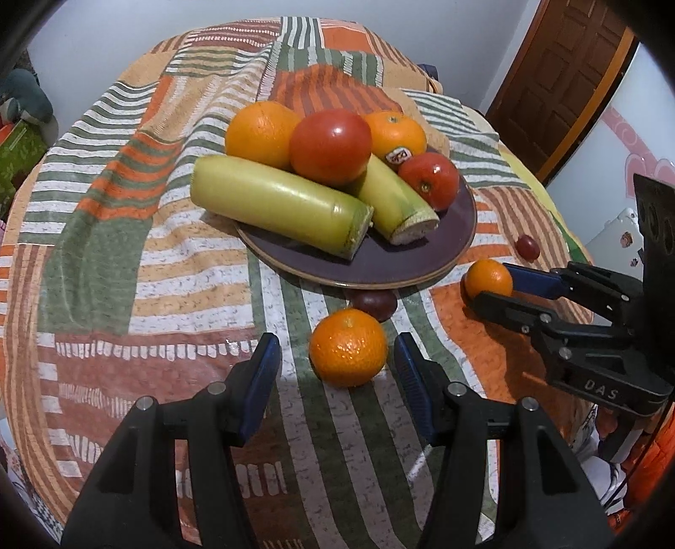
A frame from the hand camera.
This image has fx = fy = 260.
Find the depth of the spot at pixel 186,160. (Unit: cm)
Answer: 17.6 centimeters
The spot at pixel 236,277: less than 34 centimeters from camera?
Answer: Yes
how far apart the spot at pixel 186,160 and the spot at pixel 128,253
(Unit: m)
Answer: 0.090 meters
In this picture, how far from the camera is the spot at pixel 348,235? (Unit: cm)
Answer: 14.0 centimeters
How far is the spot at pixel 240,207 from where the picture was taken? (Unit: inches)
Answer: 5.4 inches
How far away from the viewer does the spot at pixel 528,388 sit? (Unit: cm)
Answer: 11.7 centimeters
